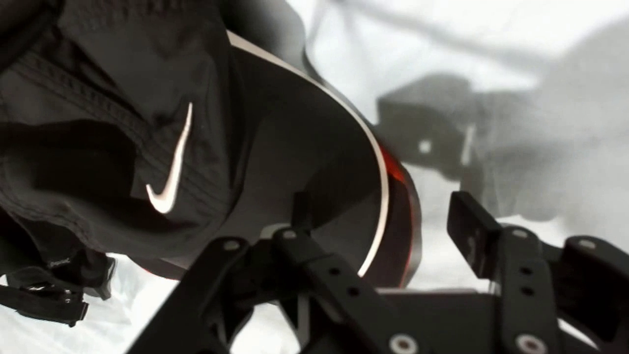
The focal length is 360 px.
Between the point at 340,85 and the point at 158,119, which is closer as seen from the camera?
the point at 158,119

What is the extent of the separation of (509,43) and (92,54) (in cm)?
18.6

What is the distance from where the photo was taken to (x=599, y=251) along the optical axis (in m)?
0.111

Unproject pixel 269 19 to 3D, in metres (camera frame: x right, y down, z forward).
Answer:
(-0.027, -0.089, 0.203)

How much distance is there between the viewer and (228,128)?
166 mm

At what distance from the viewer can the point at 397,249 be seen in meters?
0.179

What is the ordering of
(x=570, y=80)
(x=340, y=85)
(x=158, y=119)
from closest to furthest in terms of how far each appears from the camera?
1. (x=570, y=80)
2. (x=158, y=119)
3. (x=340, y=85)

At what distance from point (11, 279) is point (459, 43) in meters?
0.435

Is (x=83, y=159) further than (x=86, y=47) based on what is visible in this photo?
Yes

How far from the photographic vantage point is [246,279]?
113 mm

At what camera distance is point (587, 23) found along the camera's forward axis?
139mm

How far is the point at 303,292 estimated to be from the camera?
0.321ft

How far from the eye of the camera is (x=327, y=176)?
0.558 feet

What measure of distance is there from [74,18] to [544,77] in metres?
0.206

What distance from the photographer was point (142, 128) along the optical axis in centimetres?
17.9

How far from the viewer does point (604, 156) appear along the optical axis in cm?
15.1

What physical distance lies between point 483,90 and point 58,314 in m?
0.445

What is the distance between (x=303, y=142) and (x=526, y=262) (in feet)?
0.346

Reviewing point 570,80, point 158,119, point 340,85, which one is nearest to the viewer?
point 570,80

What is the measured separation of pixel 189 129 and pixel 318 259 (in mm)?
98

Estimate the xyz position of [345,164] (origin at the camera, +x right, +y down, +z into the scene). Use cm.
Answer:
(1.3, -0.6, 17.0)

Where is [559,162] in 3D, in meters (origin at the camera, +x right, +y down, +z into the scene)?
(0.107, -0.007, 0.160)

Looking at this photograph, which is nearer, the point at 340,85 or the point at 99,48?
the point at 99,48
